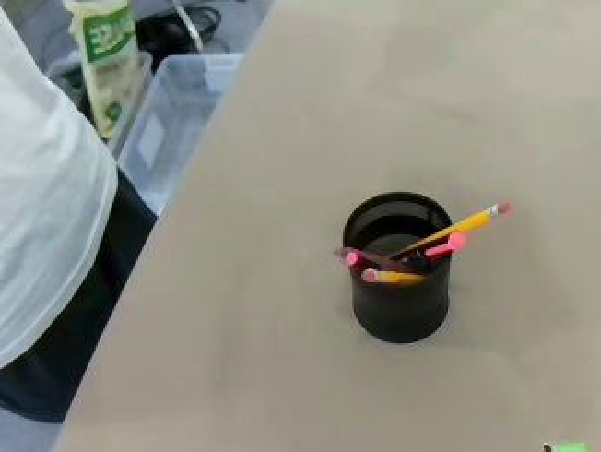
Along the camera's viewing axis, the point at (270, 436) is 51.6cm out.
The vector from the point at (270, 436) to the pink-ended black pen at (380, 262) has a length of 17.0cm.
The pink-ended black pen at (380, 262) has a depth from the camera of 46.7cm.
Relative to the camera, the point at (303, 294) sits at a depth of 58.5cm.
